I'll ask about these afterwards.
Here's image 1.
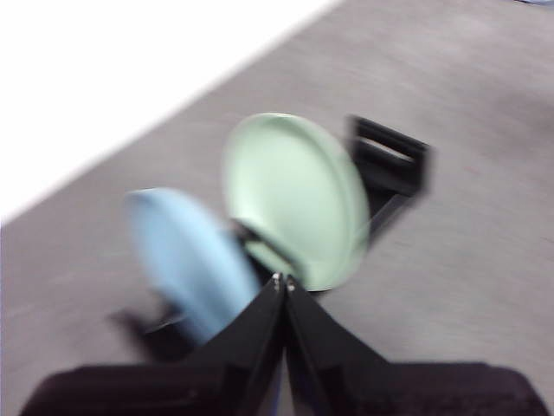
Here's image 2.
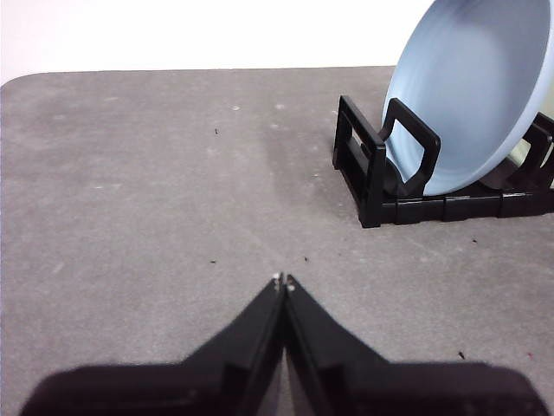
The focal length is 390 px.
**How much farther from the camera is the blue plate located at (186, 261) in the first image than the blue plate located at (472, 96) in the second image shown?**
9.2 centimetres

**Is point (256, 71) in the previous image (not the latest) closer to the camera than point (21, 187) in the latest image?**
No

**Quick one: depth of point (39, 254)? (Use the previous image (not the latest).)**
60.0 centimetres

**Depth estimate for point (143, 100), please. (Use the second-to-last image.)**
73.0 centimetres

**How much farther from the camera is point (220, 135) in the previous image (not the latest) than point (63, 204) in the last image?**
33.7 centimetres

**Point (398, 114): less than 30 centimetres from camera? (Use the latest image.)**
No

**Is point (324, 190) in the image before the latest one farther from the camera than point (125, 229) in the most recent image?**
Yes

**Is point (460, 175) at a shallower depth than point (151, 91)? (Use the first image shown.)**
Yes

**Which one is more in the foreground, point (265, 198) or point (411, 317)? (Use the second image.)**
Point (411, 317)

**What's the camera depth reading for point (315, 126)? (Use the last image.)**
51.6 centimetres

